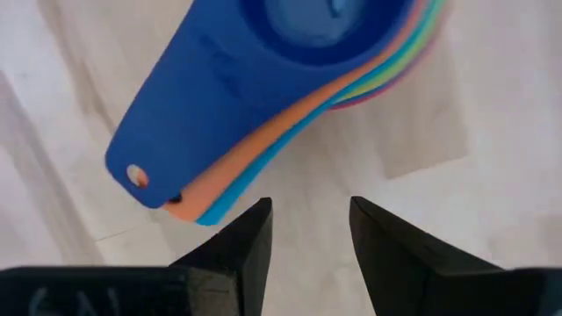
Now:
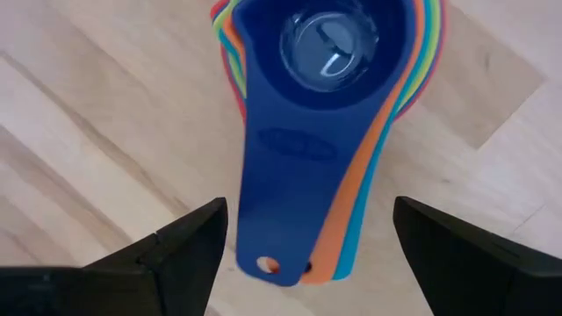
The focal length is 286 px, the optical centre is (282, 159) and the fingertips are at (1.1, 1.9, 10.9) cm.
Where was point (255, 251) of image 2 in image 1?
[128, 156]
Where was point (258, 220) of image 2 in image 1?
[143, 123]
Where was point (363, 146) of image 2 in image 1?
[291, 110]
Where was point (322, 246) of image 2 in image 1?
[199, 185]
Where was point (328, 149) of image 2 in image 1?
[255, 93]
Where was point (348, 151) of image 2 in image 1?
[273, 106]
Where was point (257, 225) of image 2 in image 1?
[141, 128]
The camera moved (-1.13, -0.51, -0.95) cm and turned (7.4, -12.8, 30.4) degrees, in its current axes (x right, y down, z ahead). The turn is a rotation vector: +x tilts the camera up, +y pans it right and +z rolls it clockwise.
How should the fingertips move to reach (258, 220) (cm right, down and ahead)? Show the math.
Same point in image 1: (143, 123)
Lens distortion: small
Without the rotation = (143, 123) rotated by (-7.4, 12.8, -30.4) degrees = (222, 214)
Shift in x = 222 - 258 = -36 px
Pixels from centre = 222 - 282 = -60 px
Depth = (focal length * move right - pixels from centre * move ahead) / shift = (286 * (-1.13) - (-60) * (-0.95)) / (-36) = (-323.18 - 57) / (-36) = -380.18 / (-36) = 10.6 cm
Right of the camera = (x - centre x) * depth / focal length = (258 - 282) * 10.6 / 286 = -0.9 cm
Down from the camera = (y - centre y) * depth / focal length = (220 - 159) * 10.6 / 286 = 2.3 cm
Offset = (right, down, depth) - fingertips = (-0.9, 2.3, 10.6) - (1.1, 1.9, 10.9) = (-2.0, 0.4, -0.3) cm
Between the fingers? yes
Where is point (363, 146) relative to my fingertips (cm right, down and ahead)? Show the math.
Same point in image 1: (291, 110)
Lens distortion: small
Without the rotation = (291, 110) rotated by (-7.4, 12.8, -30.4) degrees = (336, 131)
Shift in x = 336 - 363 = -27 px
Pixels from centre = 336 - 282 = 54 px
Depth = (focal length * move right - pixels from centre * move ahead) / shift = (286 * (-1.13) - 54 * (-0.95)) / (-27) = (-323.18 - (-51.3)) / (-27) = -271.88 / (-27) = 10.1 cm
Right of the camera = (x - centre x) * depth / focal length = (363 - 282) * 10.1 / 286 = 2.9 cm
Down from the camera = (y - centre y) * depth / focal length = (146 - 159) * 10.1 / 286 = -0.5 cm
Offset = (right, down, depth) - fingertips = (2.9, -0.5, 10.1) - (1.1, 1.9, 10.9) = (1.8, -2.4, -0.8) cm
Between the fingers? no
